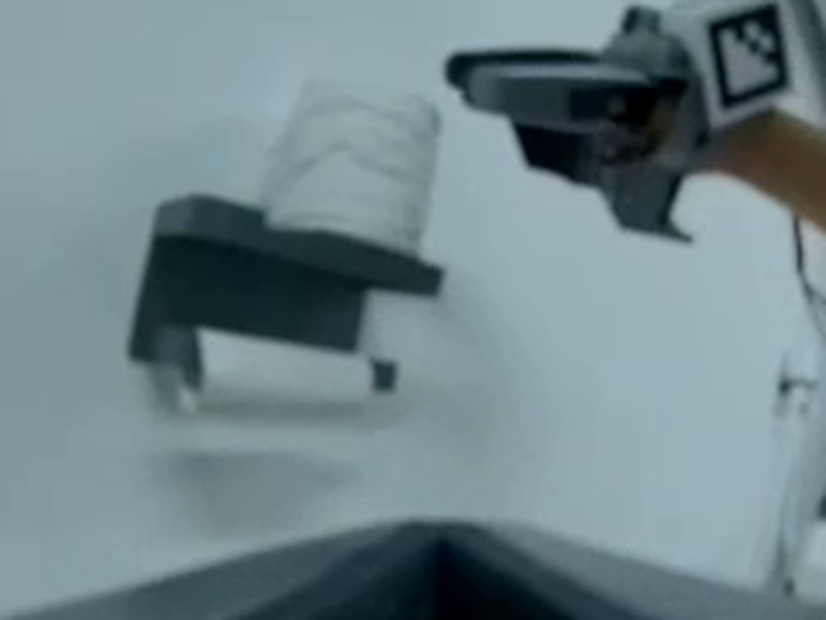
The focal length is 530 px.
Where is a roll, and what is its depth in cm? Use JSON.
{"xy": [358, 169], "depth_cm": 29.9}
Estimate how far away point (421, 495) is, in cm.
45.6
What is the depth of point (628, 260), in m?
0.721
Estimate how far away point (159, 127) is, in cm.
30.9
